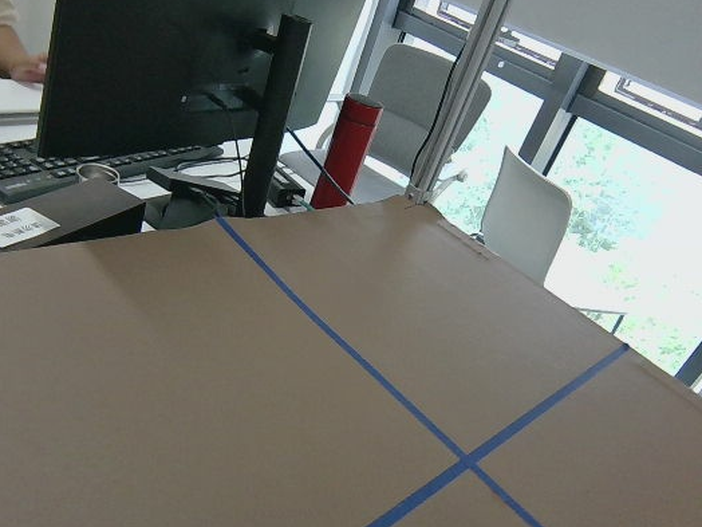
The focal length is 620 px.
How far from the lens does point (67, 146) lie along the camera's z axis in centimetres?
67.5

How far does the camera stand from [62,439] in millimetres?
425

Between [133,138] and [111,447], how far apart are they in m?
0.42

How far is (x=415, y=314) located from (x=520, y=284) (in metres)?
0.23

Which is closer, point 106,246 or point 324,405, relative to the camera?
point 324,405

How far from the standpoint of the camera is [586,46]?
194.5 centimetres

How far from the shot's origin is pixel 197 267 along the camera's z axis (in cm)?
65.2

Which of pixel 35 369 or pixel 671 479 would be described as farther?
pixel 671 479

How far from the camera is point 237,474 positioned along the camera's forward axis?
450 millimetres

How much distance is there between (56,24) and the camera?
0.59 meters

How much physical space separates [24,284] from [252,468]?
267 mm

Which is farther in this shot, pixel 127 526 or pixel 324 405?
pixel 324 405

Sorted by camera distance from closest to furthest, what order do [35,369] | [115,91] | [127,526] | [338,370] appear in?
[127,526], [35,369], [338,370], [115,91]

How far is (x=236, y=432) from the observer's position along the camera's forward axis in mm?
483

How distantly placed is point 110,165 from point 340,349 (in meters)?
0.54

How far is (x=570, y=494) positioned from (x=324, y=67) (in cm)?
70.2

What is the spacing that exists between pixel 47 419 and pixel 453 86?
70.1cm

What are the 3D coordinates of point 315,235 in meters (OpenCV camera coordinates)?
(-0.046, -0.036, 0.800)

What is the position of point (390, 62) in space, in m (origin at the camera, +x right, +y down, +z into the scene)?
(0.142, -0.725, 2.239)

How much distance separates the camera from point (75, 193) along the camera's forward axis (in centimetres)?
75.8

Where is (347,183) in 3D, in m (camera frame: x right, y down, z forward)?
(-0.006, -0.131, 1.013)

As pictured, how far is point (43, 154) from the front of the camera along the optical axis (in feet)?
2.17

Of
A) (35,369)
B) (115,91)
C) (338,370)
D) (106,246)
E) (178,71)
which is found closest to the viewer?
(35,369)
